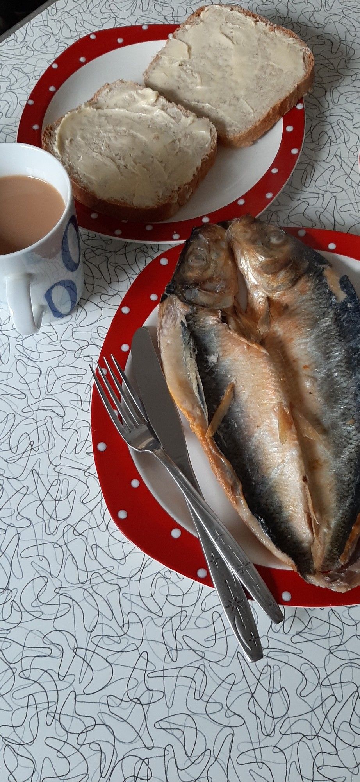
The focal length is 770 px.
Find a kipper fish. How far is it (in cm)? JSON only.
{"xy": [235, 399], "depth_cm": 46.9}
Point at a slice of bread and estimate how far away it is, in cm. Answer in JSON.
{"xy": [132, 152], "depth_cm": 58.7}
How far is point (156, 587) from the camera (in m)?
0.46
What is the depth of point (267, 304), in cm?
50.4
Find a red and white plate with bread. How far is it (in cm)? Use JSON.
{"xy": [153, 114], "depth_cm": 60.6}
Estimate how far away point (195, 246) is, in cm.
50.3
